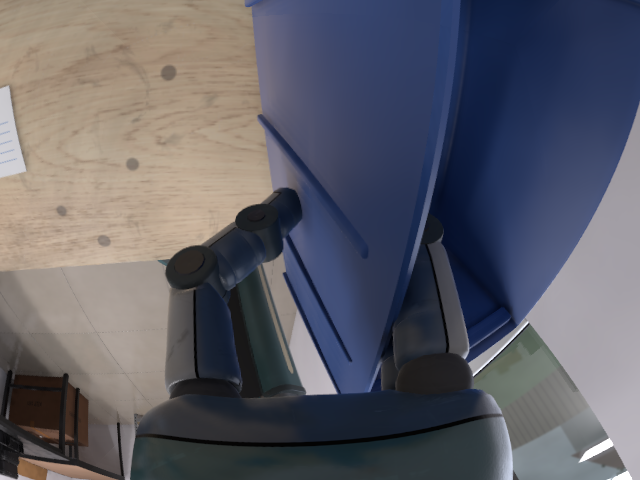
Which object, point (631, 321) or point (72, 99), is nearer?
point (72, 99)

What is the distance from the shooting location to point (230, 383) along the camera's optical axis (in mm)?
63

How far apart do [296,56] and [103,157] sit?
20.1cm

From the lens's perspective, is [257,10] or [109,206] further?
[109,206]

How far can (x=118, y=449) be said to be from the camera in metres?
2.158

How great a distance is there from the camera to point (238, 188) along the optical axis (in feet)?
0.805

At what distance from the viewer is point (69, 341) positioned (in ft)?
4.530

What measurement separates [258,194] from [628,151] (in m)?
0.555

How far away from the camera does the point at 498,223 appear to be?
18.1 cm

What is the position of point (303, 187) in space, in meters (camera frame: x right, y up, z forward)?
(-0.006, 0.018, 0.098)

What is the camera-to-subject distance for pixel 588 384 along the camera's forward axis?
31.7cm

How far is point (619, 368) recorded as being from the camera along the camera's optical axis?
10.38 inches

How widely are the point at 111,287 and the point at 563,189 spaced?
1747 millimetres

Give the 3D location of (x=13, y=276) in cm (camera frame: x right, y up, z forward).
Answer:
(-172.3, -20.5, 95.1)

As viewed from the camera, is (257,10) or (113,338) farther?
(113,338)

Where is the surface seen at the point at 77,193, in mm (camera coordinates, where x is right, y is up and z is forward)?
(-209, 40, 185)

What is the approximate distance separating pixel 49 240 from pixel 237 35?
254mm

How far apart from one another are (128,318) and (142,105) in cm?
175.4

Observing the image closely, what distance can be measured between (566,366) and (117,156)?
727 millimetres

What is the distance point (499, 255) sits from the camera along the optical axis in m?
0.187

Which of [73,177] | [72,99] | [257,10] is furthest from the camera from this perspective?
[73,177]

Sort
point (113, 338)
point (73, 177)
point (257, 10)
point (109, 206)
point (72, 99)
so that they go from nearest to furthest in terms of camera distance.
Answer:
point (257, 10), point (72, 99), point (73, 177), point (109, 206), point (113, 338)

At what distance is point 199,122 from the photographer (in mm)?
196
